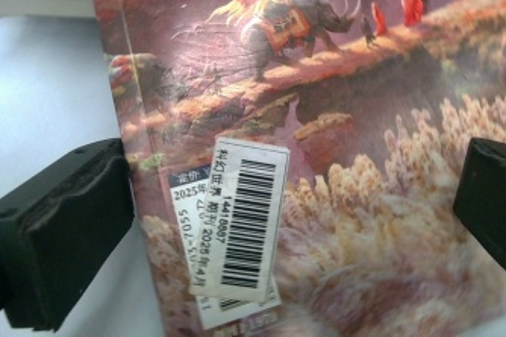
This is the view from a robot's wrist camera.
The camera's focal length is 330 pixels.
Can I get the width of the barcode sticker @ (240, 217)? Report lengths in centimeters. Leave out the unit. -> 1.8
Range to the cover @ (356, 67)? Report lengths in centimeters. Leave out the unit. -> 9.3
